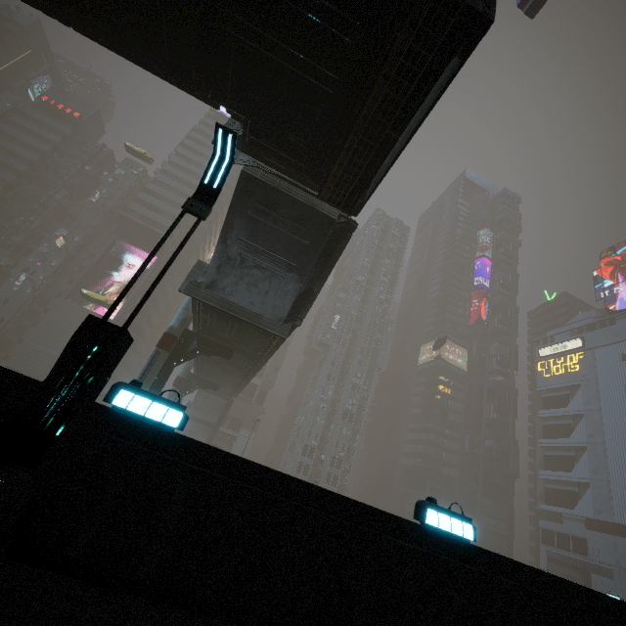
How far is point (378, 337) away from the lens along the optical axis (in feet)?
249

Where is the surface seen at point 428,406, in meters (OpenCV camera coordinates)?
(27.77, 22.38, 75.00)

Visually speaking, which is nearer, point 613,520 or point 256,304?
point 256,304

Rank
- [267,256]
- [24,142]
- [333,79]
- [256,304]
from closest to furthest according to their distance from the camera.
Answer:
[333,79], [267,256], [256,304], [24,142]

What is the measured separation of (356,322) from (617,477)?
51795mm

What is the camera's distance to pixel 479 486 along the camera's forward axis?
216ft

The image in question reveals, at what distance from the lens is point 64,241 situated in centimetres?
5731

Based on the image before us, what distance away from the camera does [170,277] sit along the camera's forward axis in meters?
63.5

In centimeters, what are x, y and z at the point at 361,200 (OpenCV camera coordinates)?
(164, -382, 1059)

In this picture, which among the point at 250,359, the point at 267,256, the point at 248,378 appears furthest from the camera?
the point at 248,378

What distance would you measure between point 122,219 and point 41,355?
26.8 meters

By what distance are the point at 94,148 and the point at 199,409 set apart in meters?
61.3

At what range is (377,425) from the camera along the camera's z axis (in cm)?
7944

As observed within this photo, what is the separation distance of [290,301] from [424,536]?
1075 cm

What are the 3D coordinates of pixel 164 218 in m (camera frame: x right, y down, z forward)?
(-28.73, -18.30, 60.69)

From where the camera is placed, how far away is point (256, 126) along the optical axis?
10.1 metres

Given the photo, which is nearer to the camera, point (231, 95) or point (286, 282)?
point (231, 95)

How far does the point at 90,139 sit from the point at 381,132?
80091 mm

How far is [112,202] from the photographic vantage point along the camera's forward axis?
6316 centimetres

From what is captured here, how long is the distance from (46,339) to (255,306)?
52.5 meters

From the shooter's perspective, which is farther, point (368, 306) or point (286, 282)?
point (368, 306)

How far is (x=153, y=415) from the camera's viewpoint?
5062 mm

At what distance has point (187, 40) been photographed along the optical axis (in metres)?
8.61
